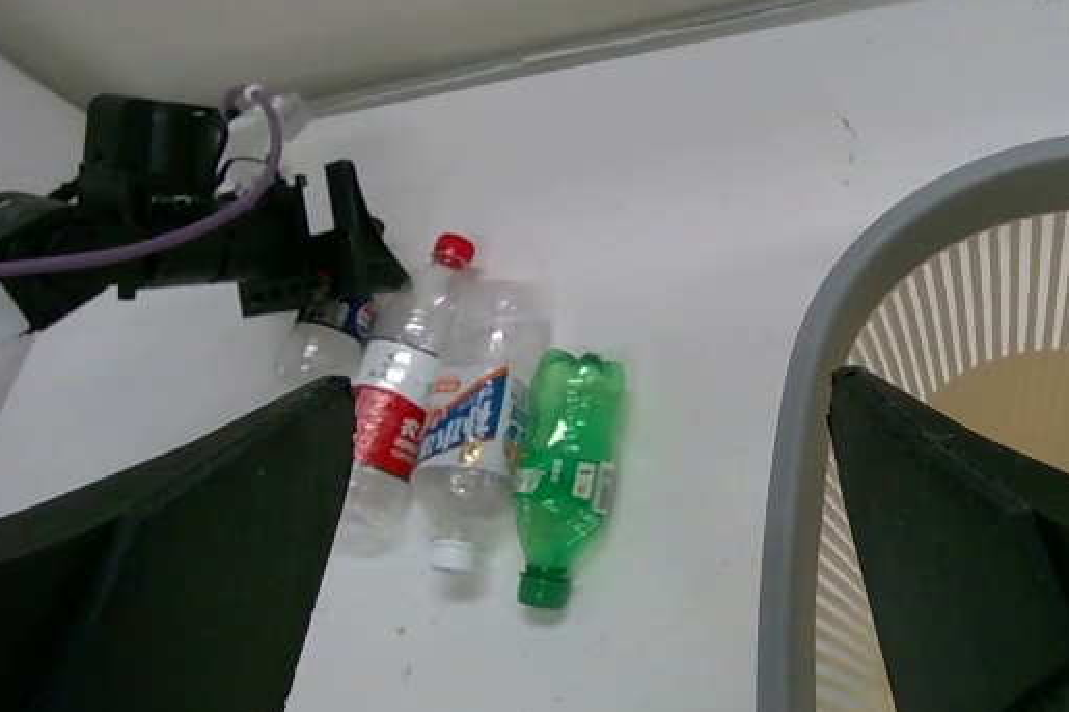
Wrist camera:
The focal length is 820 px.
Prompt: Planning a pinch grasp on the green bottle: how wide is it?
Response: 5.8 cm

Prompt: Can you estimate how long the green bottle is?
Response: 15.4 cm

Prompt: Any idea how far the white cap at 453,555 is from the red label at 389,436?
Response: 9.7 cm

